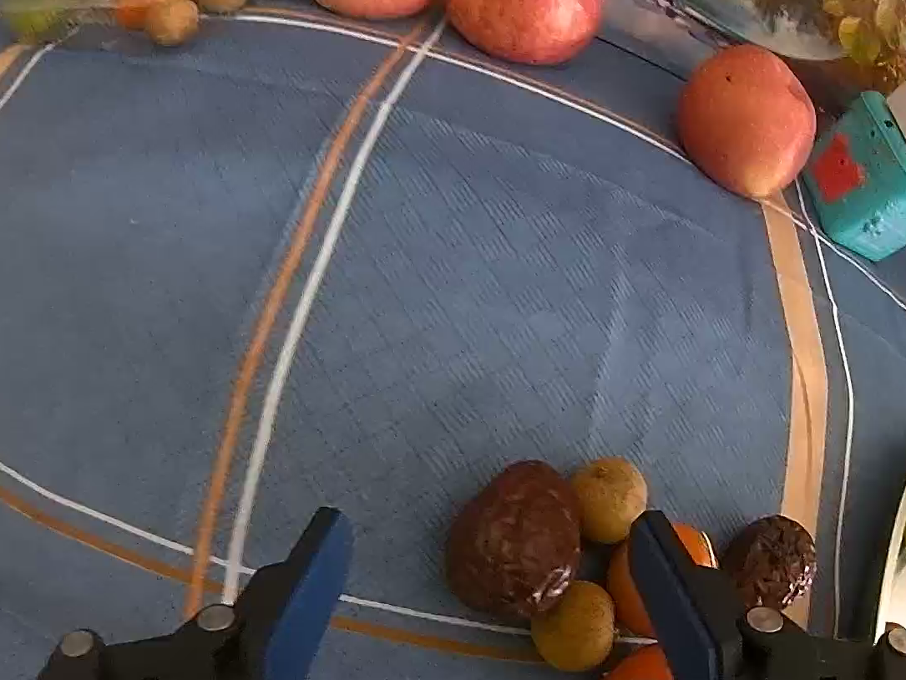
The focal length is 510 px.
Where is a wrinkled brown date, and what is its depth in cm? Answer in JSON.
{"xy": [512, 550], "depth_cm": 11.7}
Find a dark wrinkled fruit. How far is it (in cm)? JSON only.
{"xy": [771, 558], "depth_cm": 14.0}
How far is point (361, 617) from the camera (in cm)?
12.3
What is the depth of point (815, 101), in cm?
24.6
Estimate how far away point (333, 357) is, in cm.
14.4
